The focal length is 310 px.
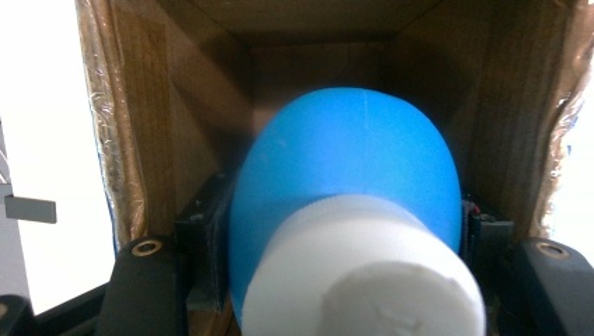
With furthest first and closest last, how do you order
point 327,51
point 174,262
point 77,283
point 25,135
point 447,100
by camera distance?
point 77,283, point 25,135, point 327,51, point 447,100, point 174,262

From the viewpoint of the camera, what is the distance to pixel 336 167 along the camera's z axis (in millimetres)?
67

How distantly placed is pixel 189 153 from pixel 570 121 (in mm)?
88

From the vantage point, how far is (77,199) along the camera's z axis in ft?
0.87

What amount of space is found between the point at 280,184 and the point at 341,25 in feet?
0.39

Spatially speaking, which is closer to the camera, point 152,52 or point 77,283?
point 152,52

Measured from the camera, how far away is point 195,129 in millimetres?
93

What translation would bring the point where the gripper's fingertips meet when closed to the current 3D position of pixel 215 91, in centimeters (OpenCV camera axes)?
(-4.1, -3.7, 0.4)

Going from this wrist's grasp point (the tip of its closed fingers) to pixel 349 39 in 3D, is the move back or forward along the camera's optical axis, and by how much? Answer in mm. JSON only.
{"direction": "forward", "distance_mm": 84}

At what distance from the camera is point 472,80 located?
0.263 ft

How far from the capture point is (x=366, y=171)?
67 millimetres

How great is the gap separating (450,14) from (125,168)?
101 mm

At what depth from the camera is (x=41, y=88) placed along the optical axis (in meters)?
0.24

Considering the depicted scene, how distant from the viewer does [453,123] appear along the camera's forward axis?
9.2 cm

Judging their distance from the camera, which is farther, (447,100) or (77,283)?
(77,283)

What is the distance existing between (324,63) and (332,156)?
162mm

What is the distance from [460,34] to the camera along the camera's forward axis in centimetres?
8.6

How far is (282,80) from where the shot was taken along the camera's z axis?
21.8 centimetres

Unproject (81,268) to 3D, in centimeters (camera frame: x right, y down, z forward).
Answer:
(-20.2, 9.3, 28.2)

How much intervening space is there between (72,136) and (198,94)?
0.22 meters

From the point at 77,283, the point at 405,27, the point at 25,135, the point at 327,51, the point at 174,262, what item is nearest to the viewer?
the point at 174,262

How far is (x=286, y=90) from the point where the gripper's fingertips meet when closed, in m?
0.12

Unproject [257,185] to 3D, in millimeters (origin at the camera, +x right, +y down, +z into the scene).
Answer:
(-10, 4, 73)

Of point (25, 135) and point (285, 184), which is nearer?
point (285, 184)

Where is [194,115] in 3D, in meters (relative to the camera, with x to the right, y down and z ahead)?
(-0.031, -0.016, 0.091)

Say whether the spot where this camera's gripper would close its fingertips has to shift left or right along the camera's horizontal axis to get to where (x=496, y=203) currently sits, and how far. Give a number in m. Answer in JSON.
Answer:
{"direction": "right", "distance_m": 0.038}

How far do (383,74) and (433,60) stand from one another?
10.6 centimetres
